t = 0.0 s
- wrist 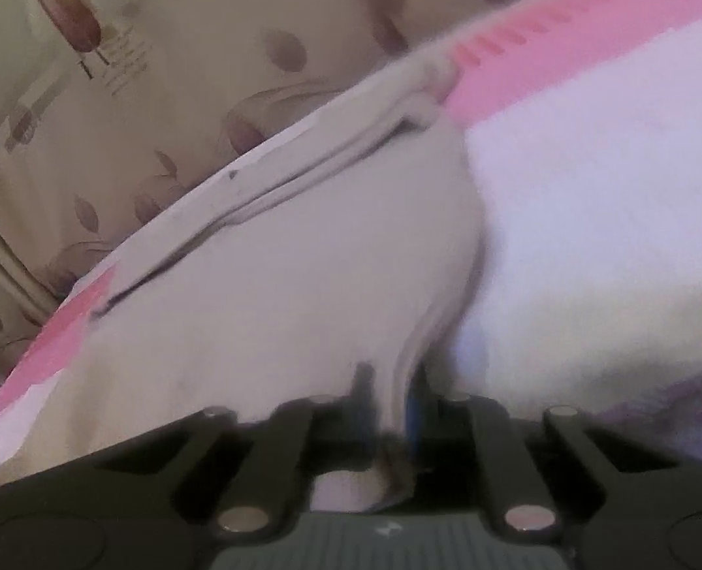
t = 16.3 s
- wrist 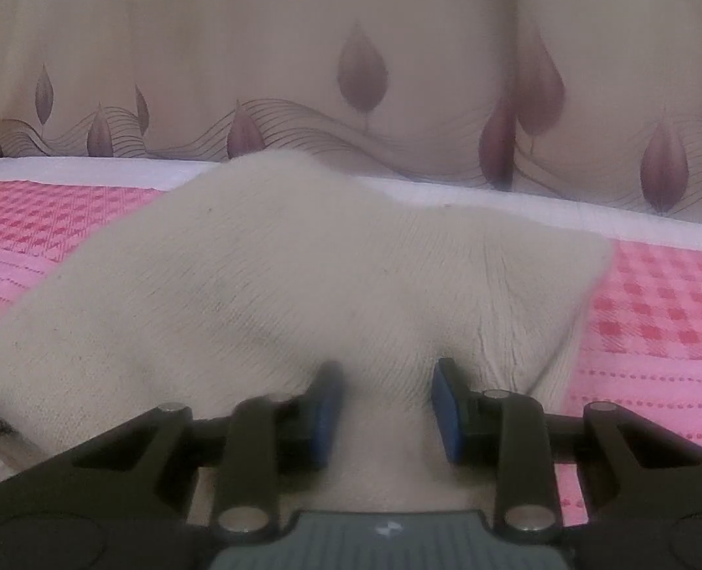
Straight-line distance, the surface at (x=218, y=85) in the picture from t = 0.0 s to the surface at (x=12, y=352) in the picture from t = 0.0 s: 873 millimeters.
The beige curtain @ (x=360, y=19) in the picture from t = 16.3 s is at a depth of 420 millimeters.
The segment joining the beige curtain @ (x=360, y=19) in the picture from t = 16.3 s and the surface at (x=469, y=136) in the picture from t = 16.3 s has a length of 156 millimeters.
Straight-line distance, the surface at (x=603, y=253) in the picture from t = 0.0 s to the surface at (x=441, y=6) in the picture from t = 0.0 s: 542 millimeters.
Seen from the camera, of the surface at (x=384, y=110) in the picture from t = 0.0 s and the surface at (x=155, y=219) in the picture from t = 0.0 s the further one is the surface at (x=155, y=219) in the picture from t = 0.0 s.
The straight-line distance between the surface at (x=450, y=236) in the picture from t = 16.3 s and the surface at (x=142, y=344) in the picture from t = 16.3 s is 117 millimeters.
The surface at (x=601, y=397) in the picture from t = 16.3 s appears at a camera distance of 195 millimeters.
